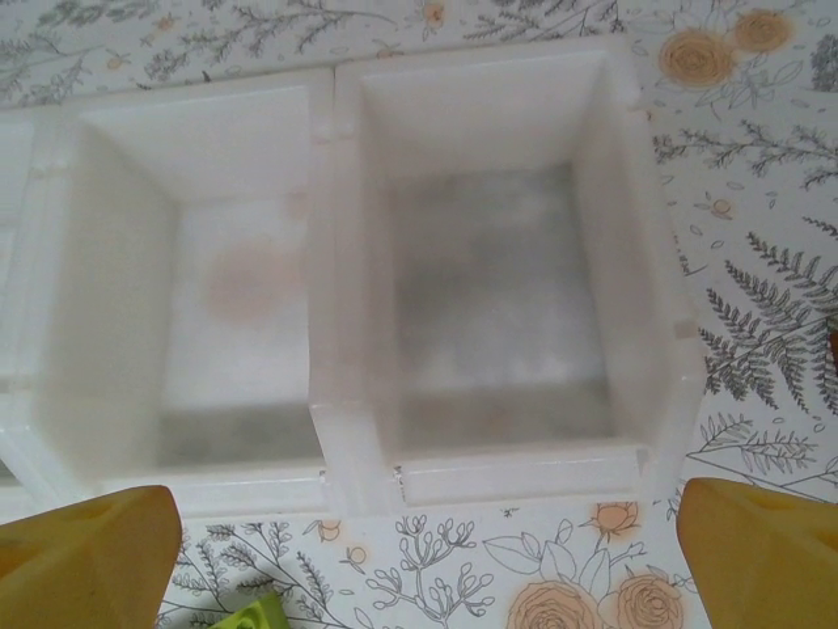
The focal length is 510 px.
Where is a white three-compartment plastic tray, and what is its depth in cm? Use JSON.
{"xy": [368, 287], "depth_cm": 18.6}
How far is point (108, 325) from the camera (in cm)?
22.1
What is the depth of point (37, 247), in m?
0.201
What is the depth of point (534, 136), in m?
0.246
